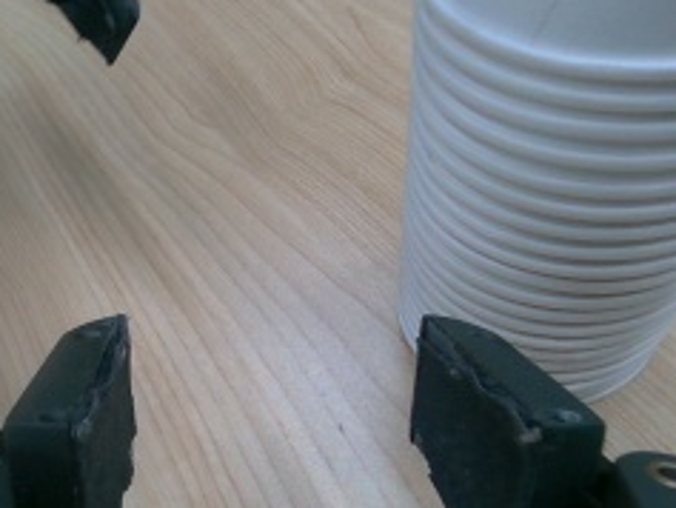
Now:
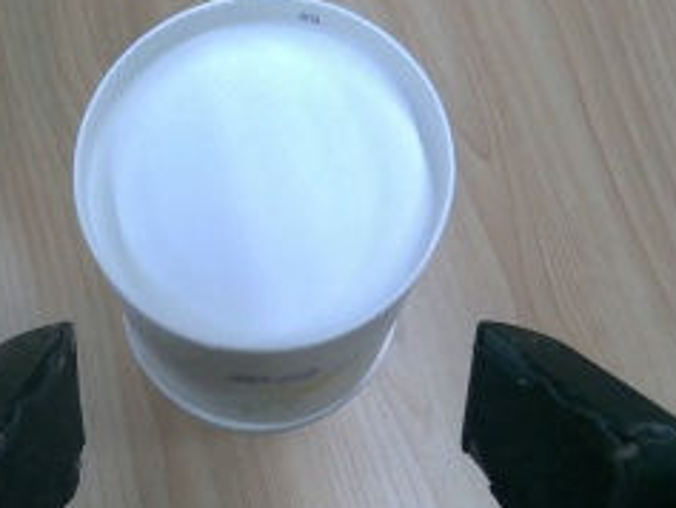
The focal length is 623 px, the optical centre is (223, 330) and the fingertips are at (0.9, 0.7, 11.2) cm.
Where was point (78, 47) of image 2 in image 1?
[172, 118]
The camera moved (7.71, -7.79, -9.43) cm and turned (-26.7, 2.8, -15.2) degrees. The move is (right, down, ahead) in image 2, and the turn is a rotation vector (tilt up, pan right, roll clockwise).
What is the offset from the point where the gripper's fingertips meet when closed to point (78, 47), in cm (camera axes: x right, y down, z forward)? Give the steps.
Same point in image 1: (172, 118)
Lens distortion: small
With the camera's turn undone = (172, 118) rotated by (26.7, -2.8, 15.2) degrees = (244, -316)
Parallax in y = -316 - 47 = -363 px
Pixels from centre = -316 - 330 = -646 px
Depth = (focal length * move down - pixels from centre * move ahead) / parallax = (623 * (-7.79) - (-646) * (-9.43)) / (-363) = (-4853.17 - 6091.78) / (-363) = -10944.95 / (-363) = 30.2 cm
Right of the camera: about -7.1 cm
Down from the camera: about -13.9 cm
Offset = (right, down, depth) - fingertips = (-7.1, -13.9, 30.2) - (0.9, 0.7, 11.2) = (-8.0, -14.6, 19.0) cm
Between the fingers? no
